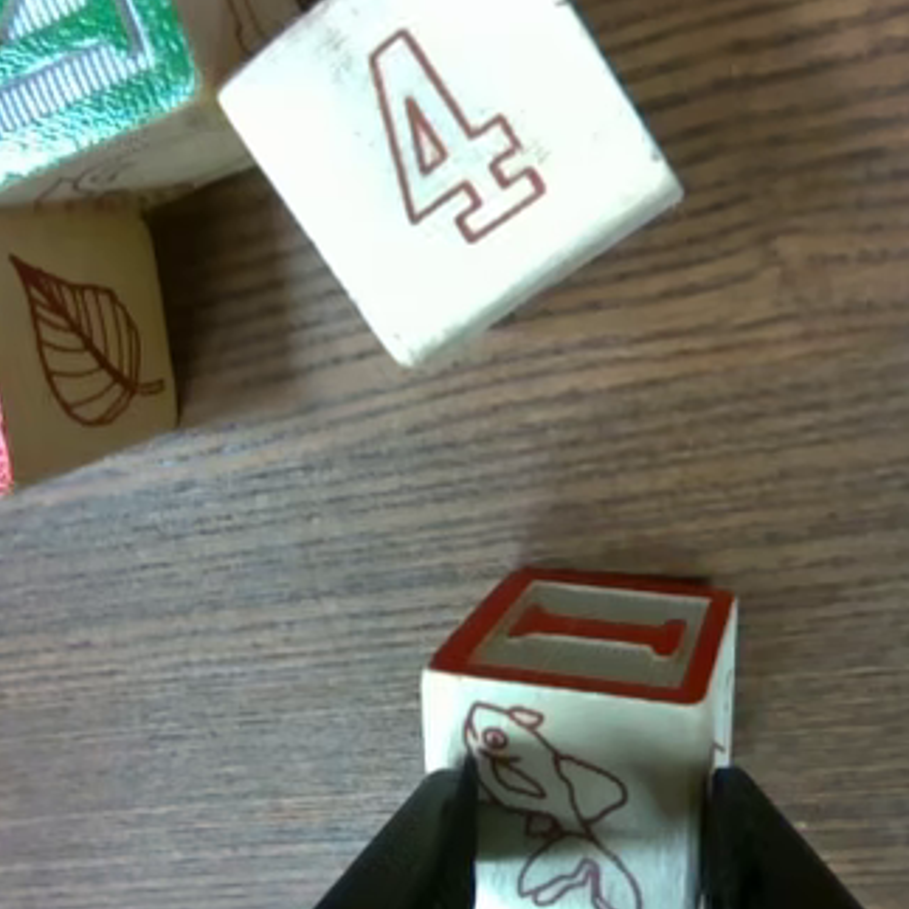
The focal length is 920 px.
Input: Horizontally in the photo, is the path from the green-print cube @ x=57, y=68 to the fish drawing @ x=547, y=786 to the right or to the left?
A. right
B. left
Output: A
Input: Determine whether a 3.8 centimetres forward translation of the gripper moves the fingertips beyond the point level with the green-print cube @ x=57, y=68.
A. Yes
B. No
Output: A
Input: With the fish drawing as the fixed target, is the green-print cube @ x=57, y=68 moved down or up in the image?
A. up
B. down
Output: B
